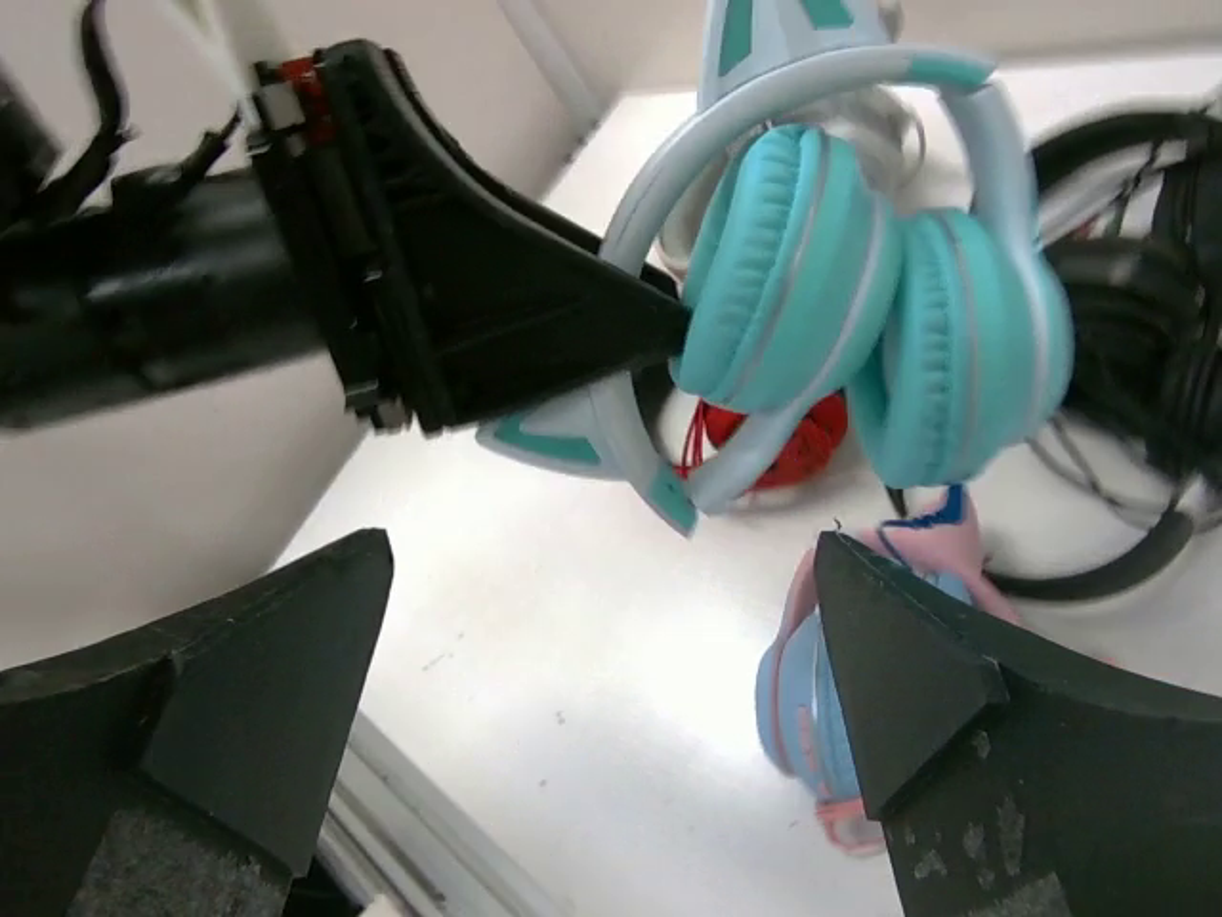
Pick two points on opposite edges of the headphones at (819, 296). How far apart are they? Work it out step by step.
Actual span ≈ 14.6 cm
Opposite edges: (627, 194), (1047, 417)
Apparent span = √((1047 − 627)² + (417 − 194)²) = 476 px
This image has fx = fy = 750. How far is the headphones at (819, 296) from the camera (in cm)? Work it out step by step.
Distance from the camera = focal length × actual span ÷ apparent span = 750 × 14.6 ÷ 476 = 23.0 cm
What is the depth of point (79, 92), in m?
0.584
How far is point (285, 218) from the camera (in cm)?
18.0
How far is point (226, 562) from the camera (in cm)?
74.5
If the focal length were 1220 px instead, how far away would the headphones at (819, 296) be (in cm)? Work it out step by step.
Distance from the camera = focal length × actual span ÷ apparent span = 1220 × 14.6 ÷ 476 = 37.4 cm
